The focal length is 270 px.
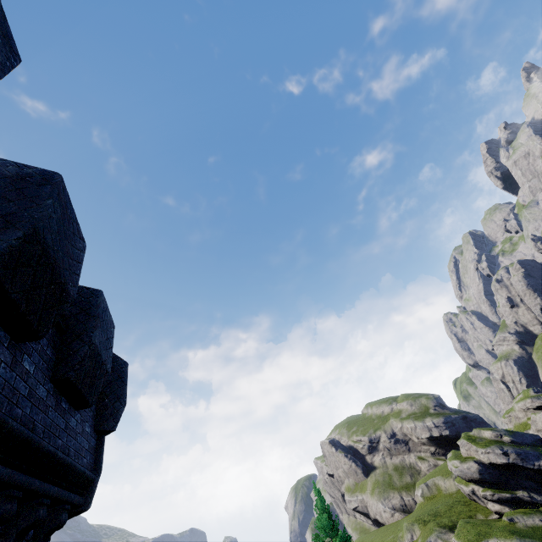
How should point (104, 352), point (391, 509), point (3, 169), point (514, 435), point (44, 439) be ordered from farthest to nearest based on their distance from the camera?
point (391, 509) → point (514, 435) → point (104, 352) → point (44, 439) → point (3, 169)

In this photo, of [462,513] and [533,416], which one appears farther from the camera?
[533,416]

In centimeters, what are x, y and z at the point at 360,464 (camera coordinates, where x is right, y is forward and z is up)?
(2283, 6925, -4945)

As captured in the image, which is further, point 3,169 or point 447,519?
point 447,519

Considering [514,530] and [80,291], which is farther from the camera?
[514,530]

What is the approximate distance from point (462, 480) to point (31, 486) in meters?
61.7

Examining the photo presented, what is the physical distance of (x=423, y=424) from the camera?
64500mm

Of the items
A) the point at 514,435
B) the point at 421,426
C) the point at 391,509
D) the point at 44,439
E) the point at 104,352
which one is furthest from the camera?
the point at 421,426

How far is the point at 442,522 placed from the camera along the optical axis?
141ft

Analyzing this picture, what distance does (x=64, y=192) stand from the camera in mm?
3783

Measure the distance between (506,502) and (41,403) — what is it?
59720 mm

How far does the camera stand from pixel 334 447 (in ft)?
247

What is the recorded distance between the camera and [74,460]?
4.86m

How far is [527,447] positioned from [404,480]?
3118 centimetres

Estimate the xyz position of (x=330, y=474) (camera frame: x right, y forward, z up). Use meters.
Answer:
(17.21, 78.12, -58.72)

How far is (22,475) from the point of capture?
3428 millimetres

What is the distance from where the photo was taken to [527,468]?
38.3 meters

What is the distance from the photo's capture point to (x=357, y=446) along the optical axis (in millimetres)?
72750

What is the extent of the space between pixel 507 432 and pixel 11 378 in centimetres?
6199

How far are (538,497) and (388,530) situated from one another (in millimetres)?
27736

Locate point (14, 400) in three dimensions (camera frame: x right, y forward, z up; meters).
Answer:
(-3.06, 3.24, -1.54)

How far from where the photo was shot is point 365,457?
71.4m

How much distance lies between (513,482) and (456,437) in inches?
897
